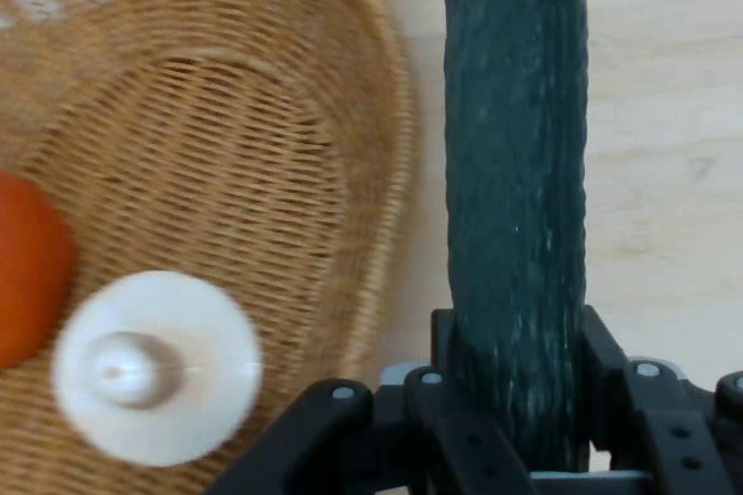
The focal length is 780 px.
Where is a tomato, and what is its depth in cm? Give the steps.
Position in the image: (13, 273)
Edge pixels: (25, 179), (25, 360)
Apparent size = 360 − 179 = 181 px
Actual size ≈ 8.0 cm
Depth = focal length × actual size ÷ apparent size = 780 × 8.0 ÷ 181 = 34.5 cm
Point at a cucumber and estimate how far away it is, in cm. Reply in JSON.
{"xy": [516, 201], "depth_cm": 15.7}
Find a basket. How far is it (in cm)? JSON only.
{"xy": [234, 135], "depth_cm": 36.5}
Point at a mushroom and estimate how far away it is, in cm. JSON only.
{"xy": [156, 367], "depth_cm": 28.7}
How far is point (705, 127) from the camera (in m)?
0.35
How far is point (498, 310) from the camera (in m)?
0.16
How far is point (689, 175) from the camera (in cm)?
34.3
